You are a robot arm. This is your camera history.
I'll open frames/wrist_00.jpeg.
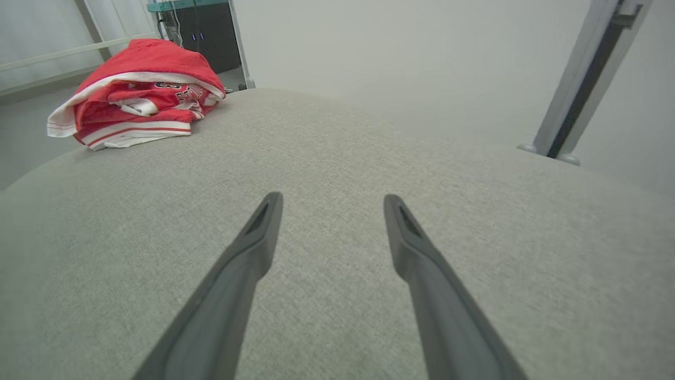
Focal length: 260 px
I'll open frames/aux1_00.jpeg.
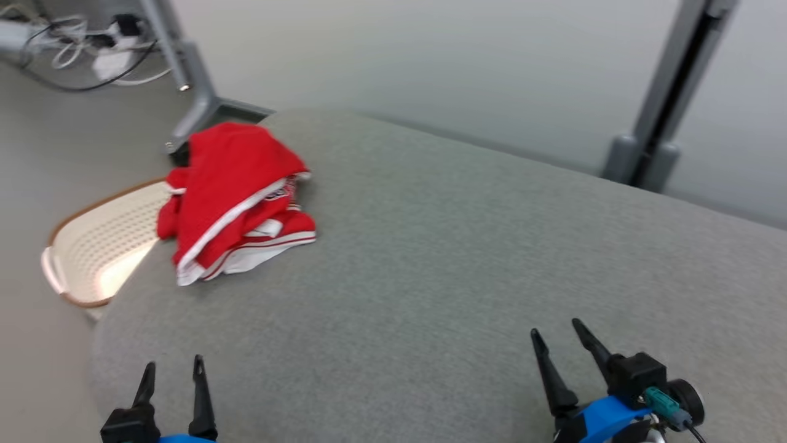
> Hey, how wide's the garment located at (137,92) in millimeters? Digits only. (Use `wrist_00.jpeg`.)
135
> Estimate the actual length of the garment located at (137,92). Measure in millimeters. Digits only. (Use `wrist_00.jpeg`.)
198
